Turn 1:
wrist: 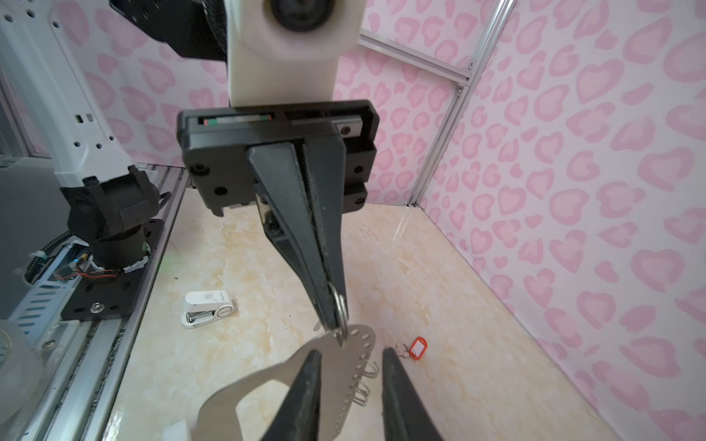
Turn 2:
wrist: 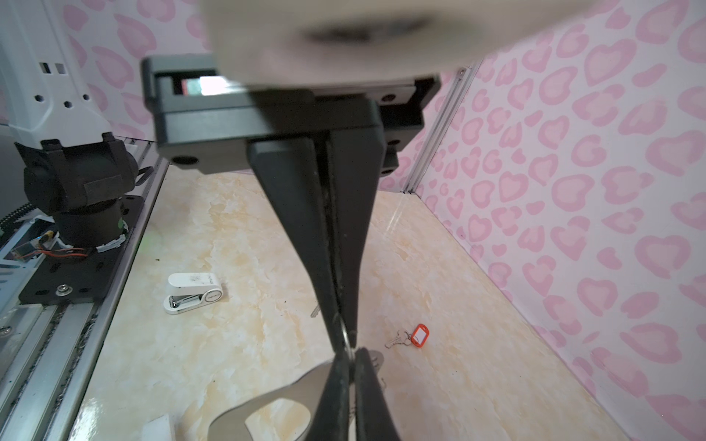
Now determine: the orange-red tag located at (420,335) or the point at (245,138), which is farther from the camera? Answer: the orange-red tag located at (420,335)
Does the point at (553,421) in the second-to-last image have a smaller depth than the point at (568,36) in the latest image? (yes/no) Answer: yes
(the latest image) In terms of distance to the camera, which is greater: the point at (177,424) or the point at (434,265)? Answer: the point at (434,265)
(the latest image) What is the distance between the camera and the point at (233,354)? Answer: 0.303 meters
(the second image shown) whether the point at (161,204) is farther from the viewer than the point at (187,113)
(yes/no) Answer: yes
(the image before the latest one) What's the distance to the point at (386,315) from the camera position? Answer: 0.470 meters
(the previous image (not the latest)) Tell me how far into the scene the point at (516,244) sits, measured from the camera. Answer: 0.610 meters
